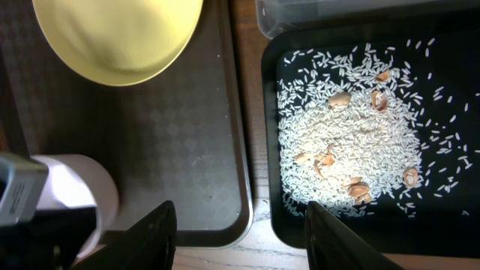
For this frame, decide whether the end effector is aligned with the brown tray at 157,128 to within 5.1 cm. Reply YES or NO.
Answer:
NO
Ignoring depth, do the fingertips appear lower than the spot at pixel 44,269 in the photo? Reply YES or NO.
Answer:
NO
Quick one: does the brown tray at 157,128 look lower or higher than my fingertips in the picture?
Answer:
higher
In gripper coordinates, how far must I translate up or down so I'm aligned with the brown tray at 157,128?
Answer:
down by 3.4 cm
